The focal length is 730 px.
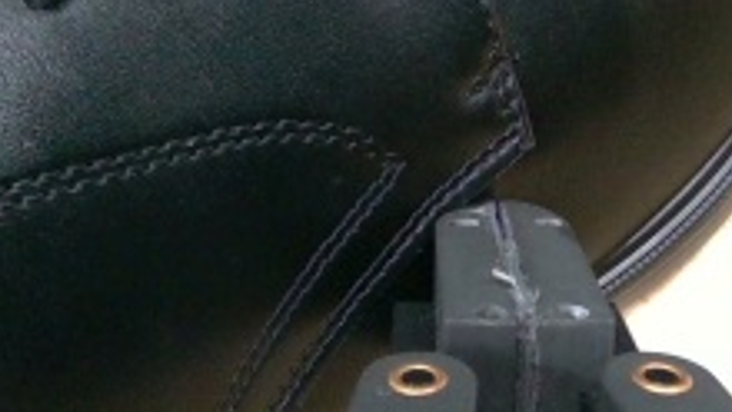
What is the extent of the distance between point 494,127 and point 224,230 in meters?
0.037

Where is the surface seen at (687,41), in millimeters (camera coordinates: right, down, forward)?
(49, -25, 106)

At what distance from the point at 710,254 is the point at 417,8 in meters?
0.075

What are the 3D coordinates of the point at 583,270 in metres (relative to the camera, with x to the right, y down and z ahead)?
(0.026, 0.008, 0.083)

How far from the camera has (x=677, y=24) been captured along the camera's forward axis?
0.339 ft

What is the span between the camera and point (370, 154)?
3.44 inches

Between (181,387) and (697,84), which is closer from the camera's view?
(181,387)

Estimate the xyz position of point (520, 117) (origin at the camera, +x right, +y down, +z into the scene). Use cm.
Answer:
(2.1, -1.2, 9.5)

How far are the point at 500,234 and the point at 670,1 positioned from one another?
4.4 centimetres

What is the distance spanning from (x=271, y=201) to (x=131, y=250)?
0.016 meters

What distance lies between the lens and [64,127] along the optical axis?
0.241ft

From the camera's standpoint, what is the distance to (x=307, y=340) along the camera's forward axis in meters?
0.091

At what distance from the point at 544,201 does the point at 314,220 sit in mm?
37

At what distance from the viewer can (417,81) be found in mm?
88

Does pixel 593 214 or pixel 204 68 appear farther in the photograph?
pixel 593 214

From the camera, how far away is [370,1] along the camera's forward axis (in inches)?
3.29

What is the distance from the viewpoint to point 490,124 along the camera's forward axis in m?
0.093

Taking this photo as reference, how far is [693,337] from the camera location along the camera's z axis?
12.8cm

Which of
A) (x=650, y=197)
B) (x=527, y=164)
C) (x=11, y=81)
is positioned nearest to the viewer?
(x=11, y=81)

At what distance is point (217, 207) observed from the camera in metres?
0.081

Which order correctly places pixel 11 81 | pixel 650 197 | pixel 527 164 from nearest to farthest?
pixel 11 81 → pixel 527 164 → pixel 650 197

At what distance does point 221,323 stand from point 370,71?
34 millimetres

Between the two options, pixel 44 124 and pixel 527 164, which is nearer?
pixel 44 124
